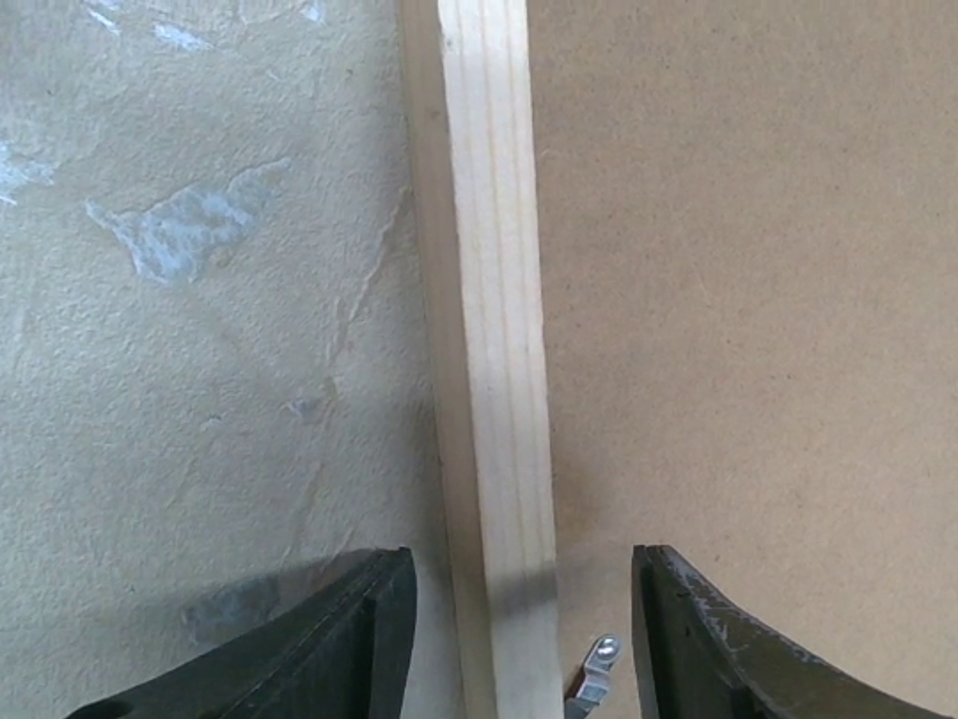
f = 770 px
Prompt: Distance of the small metal clip at x=593, y=682 from the gripper fingertips, in meters?
Response: around 0.045 metres

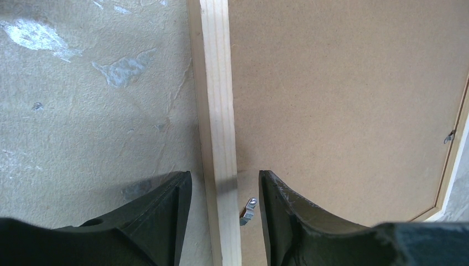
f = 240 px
Prompt: Distance of the small metal clip at x=246, y=215 from the gripper fingertips, in meters?
Response: around 0.050 metres

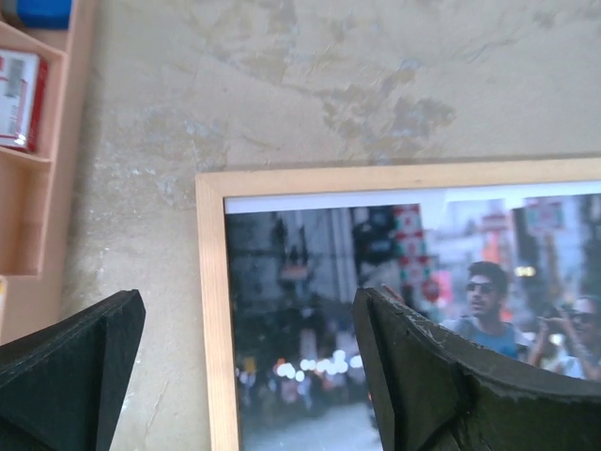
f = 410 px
Prompt: Distance of the red-and-white box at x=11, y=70 from the gripper fingertips, in meters?
Response: around 0.257 metres

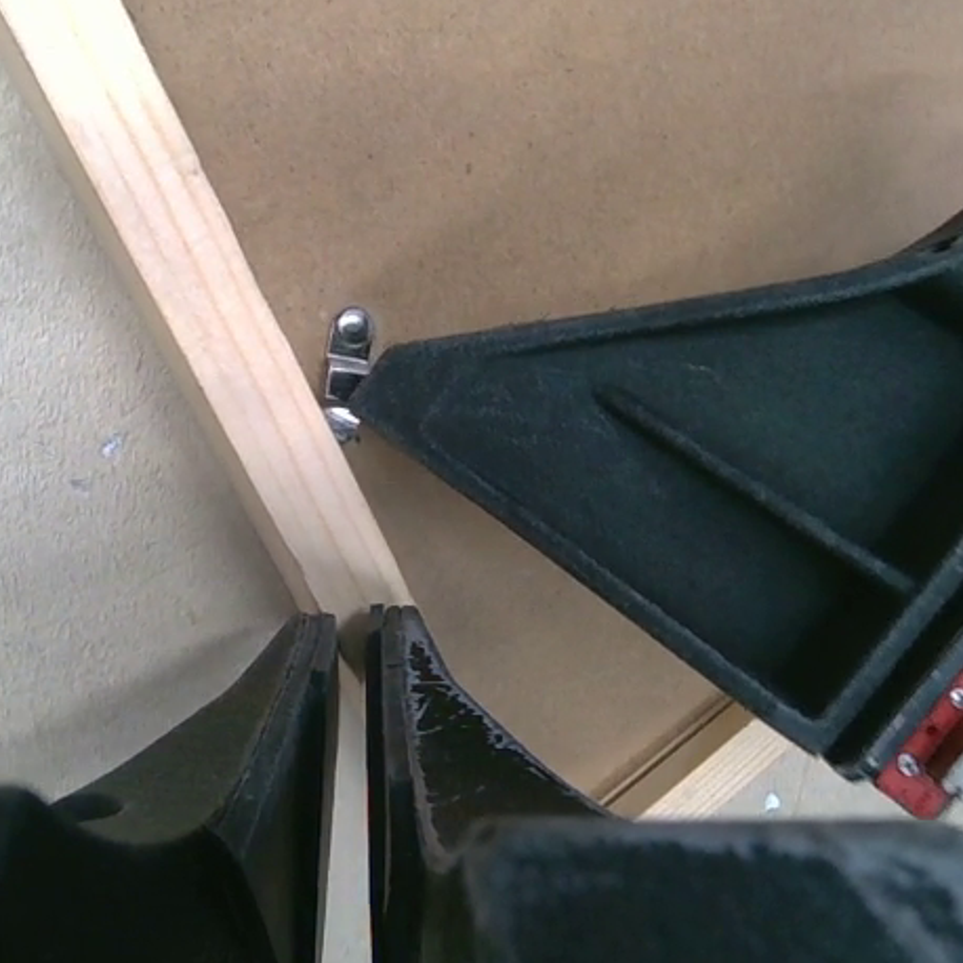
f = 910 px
Prompt: Distance of the small metal clip from the gripper fingertips, in meters?
Response: around 0.049 metres

